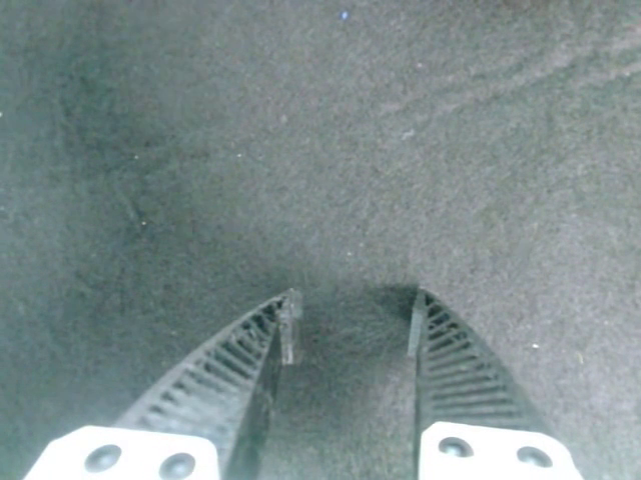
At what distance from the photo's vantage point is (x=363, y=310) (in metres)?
0.133

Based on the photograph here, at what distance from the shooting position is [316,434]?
0.444 ft

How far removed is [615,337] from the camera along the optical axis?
0.404 feet

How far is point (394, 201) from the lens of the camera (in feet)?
0.433

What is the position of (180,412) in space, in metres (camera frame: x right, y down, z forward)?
(-0.027, 0.032, 0.083)

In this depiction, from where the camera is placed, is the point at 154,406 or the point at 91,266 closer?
the point at 154,406

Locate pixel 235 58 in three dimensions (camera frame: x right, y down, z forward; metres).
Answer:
(-0.029, -0.056, 0.139)

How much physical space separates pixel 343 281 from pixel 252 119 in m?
0.057

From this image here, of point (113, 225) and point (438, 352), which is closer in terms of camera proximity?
point (438, 352)

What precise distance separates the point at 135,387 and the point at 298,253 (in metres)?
0.067

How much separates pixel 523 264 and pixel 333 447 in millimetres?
77

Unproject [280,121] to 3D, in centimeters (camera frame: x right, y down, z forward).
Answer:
(-1.5, -3.6, 13.7)

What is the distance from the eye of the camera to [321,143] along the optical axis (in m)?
0.135

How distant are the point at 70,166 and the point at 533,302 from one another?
148 mm

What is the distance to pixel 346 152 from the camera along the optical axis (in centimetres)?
13.4

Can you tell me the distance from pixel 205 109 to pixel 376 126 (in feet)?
0.174

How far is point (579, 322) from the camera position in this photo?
0.125m

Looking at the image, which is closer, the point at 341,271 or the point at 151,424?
the point at 151,424

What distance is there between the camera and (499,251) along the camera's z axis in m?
0.128

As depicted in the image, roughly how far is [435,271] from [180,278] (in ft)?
0.254

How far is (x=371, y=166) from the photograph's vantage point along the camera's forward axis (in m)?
0.133
